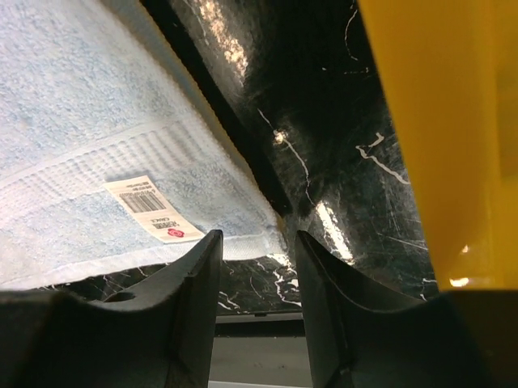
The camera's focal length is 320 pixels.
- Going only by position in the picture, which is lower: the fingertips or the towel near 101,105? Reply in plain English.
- In the picture, the fingertips appear lower than the towel near 101,105.
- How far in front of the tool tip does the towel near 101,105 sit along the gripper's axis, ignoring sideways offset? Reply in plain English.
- Looks like 21 mm.
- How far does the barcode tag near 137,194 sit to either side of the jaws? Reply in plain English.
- Roughly 56 mm left.
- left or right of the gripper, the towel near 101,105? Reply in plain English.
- Going by the photo, left.
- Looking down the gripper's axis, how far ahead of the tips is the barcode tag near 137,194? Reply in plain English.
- 15 mm ahead.
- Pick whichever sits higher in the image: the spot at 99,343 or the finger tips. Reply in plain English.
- In the image, the finger tips appear higher than the spot at 99,343.
